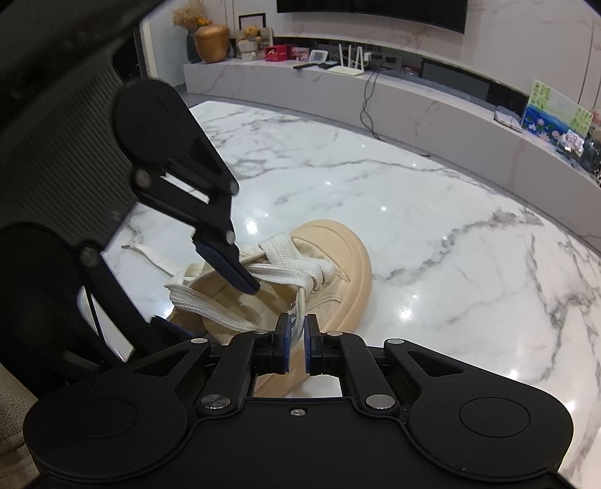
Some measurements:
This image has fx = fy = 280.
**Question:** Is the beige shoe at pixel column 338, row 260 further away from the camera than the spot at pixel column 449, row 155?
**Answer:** no

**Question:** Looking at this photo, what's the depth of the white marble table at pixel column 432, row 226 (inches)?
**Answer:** The camera is 14.1 inches from the white marble table at pixel column 432, row 226.

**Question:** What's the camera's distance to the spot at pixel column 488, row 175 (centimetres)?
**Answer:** Depth: 116.8 centimetres.

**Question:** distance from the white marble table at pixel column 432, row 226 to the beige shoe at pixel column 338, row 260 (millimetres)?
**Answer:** About 194 millimetres.

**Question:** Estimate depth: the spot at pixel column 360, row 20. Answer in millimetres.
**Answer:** Roughly 1234 millimetres.

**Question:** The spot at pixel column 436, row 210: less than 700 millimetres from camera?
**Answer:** yes

